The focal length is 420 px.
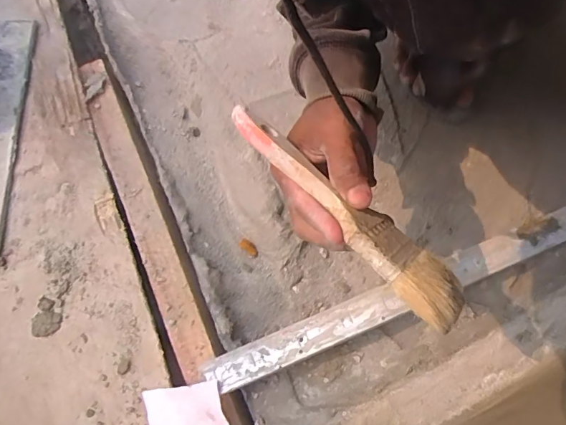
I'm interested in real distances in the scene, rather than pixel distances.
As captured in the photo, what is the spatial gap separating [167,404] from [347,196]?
30.9 centimetres

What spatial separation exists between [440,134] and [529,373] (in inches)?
11.04

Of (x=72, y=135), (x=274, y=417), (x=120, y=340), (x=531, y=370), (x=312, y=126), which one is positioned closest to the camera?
(x=312, y=126)

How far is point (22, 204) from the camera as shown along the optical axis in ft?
1.70

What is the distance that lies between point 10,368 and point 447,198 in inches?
20.41

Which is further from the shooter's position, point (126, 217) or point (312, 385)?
point (126, 217)

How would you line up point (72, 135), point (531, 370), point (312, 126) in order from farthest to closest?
point (72, 135) → point (531, 370) → point (312, 126)

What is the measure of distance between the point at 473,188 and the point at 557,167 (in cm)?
10.6

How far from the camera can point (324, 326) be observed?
425mm

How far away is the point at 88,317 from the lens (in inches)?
19.34

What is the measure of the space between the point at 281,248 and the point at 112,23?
15.03 inches

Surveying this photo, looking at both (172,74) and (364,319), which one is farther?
(172,74)

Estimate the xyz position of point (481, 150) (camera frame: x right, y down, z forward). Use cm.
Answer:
(23.9, -7.4, 48.9)

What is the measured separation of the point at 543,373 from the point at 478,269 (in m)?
0.11

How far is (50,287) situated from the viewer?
49.9cm

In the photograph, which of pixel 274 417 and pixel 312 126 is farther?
pixel 274 417

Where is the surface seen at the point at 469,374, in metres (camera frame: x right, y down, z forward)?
(0.176, 0.152, 0.383)

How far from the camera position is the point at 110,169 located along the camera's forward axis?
52.3 cm

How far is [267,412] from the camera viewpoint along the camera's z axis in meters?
0.43

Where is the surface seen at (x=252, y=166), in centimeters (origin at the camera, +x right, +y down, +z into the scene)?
(-3.3, -5.3, 49.3)

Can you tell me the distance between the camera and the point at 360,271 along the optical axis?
0.47m

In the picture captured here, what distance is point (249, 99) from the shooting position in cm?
52.9

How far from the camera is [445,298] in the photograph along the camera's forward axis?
0.24 m
